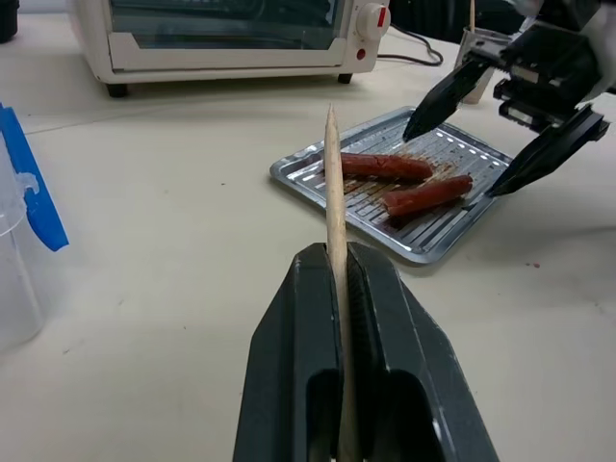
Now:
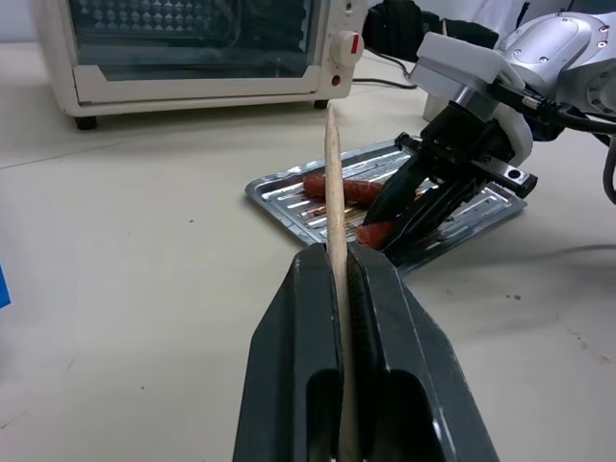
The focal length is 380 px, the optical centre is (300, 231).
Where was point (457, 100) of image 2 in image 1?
moved
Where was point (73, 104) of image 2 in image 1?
[107, 71]
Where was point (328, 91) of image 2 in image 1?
[353, 65]
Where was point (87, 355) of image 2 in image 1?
[133, 299]
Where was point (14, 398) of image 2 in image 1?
[72, 332]
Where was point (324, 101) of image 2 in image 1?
[348, 75]
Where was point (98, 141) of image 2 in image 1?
[130, 109]
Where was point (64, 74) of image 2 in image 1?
[99, 41]
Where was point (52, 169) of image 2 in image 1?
[89, 134]
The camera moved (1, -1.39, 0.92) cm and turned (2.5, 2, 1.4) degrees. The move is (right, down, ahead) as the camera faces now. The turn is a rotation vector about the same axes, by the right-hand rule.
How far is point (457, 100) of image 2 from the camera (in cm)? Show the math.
In image 1: it moved, so can't triangulate
Depth by eye ≈ 21.8 cm
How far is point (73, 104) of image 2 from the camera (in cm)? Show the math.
In image 1: (107, 71)
Lens distortion: small
Without the rotation = (107, 71) rotated by (-2.5, -2, -1.4) degrees = (90, 92)
Disparity in x = 90 - 73 = 17 px
Pixels from centre = 90 - 300 = -210 px
Depth = (focal length * move right - pixels from centre * move ahead) / disparity = (380 * 1 - (-210) * 0.92) / 17 = (380 - (-193.2)) / 17 = 573.2 / 17 = 33.7 cm
